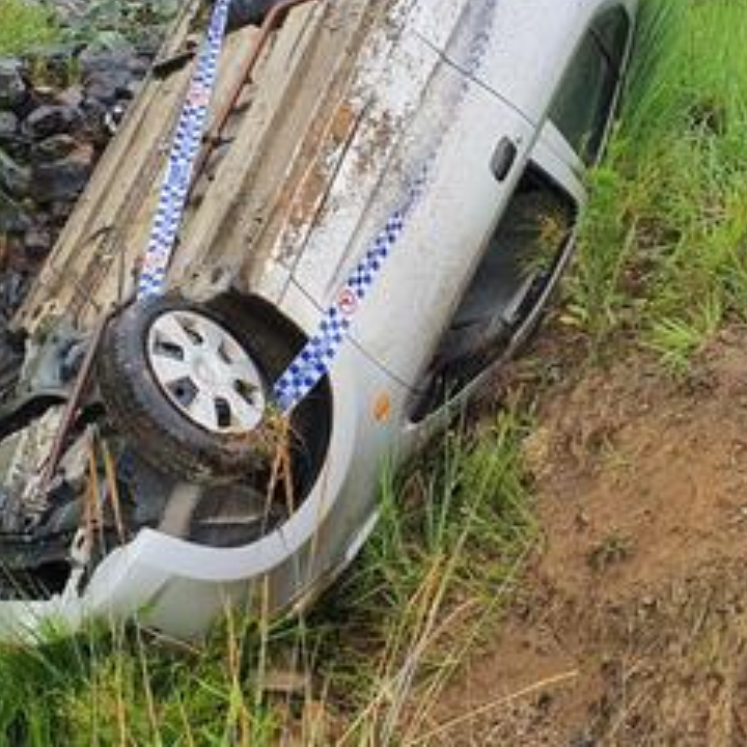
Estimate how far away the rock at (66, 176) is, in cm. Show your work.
Opposite edges: (33, 191), (93, 162)
Actual size ≈ 22.1 cm
Size in pixels = sqrt((93 - 33)^2 + (191 - 162)^2) = 67 px
Focal length ≈ 1500 px
Distance from the camera = focal length * actual size / size in pixels = 1500 * 22.1 / 67 = 494.8 cm
